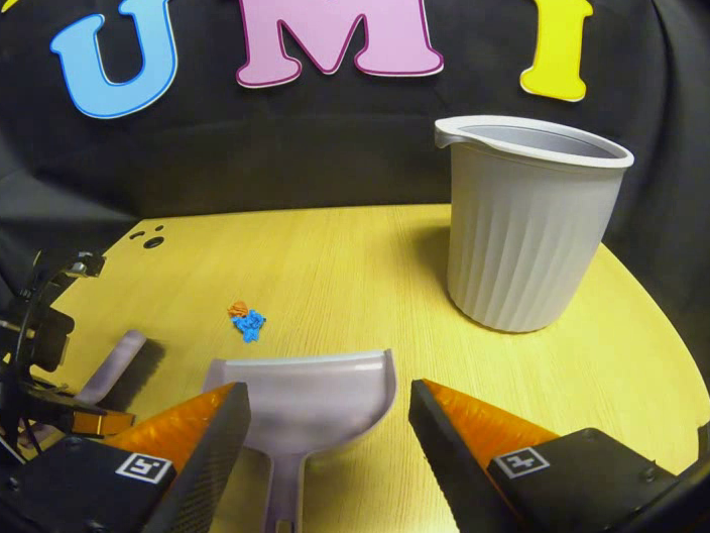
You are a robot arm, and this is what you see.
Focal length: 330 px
In terms of distance to the camera, between the scoop-shaped dustpan at <304, 397> and the spot at <471, 337> the larger belongs to the spot at <471, 337>.
The ribbed bin at <525, 225> sits twenty-eight centimetres from the camera.
The spot at <265, 404> lies at roughly thirty centimetres from the camera.
Between the spot at <222, 222> and the spot at <274, 12>, the one that lies farther from the camera is the spot at <222, 222>.
In camera coordinates, the spot at <162, 141> has a depth of fifty-four centimetres.
